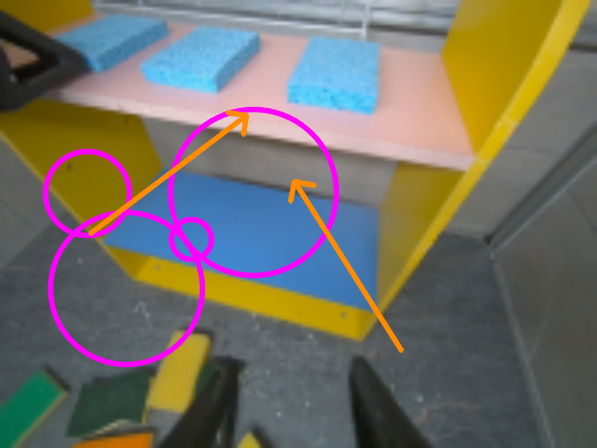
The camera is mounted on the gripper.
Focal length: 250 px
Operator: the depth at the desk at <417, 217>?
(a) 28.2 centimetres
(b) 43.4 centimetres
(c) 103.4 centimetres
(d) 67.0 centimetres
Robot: a
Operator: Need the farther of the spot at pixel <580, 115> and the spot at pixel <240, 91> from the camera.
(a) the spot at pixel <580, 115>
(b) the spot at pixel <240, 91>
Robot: a
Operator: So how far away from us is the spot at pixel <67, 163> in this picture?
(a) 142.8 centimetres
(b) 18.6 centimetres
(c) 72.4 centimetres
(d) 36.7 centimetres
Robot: d
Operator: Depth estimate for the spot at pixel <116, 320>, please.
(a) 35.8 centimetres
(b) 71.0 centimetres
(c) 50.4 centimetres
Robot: c
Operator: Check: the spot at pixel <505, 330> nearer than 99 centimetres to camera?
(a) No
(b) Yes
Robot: b
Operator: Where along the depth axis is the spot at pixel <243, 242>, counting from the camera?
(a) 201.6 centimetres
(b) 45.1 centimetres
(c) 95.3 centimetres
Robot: b
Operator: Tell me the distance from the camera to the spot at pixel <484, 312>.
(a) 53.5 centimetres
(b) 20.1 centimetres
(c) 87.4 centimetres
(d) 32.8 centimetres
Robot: a
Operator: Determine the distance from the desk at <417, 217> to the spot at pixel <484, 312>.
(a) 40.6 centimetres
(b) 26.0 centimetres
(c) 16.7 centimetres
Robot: a
